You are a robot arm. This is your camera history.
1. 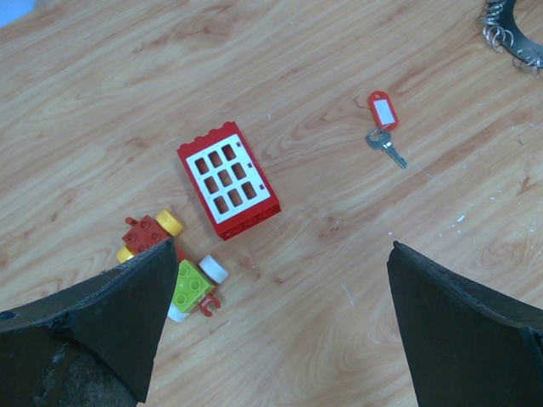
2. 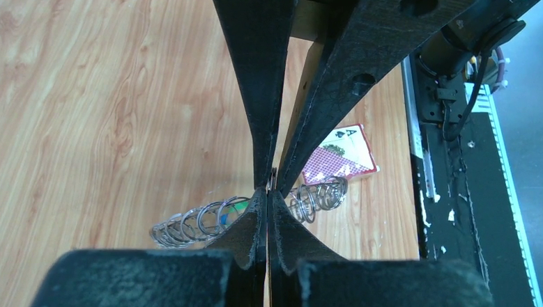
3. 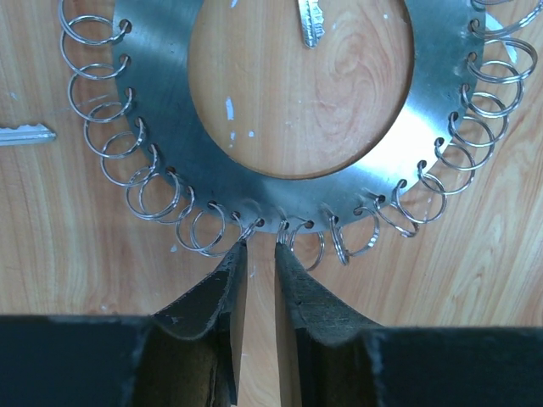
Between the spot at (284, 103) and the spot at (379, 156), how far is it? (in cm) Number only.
4.6
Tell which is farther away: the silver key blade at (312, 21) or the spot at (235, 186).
spot at (235, 186)
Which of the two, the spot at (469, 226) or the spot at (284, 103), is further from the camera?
spot at (469, 226)
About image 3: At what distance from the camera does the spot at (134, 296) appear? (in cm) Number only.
18.2
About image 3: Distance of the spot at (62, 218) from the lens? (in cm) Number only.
16.1
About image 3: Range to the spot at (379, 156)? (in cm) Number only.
15.8
